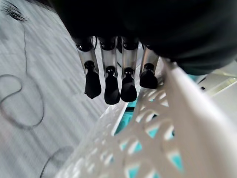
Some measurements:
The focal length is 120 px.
- Please report the distance between the lens and pixel (201, 97). Tell me briefly.
- Pixel (201, 97) sits about 0.068 metres away.
- Estimate how far from the lens pixel (129, 86) is. Tell me briefly.
- Depth: 0.116 metres.
- how far behind pixel (221, 39), depth-wise, is pixel (9, 142)? Tell me briefly.
- Around 0.450 metres, I think.
- Range to pixel (32, 117)? Tell me briefly.
- Depth: 0.639 metres.
- Checking: how far is pixel (16, 138) from my camera right now? Tell me briefly.
- 0.538 metres from the camera.
- how far away is pixel (212, 52) from the camera in this shot
Tell me briefly.
- 0.062 metres.
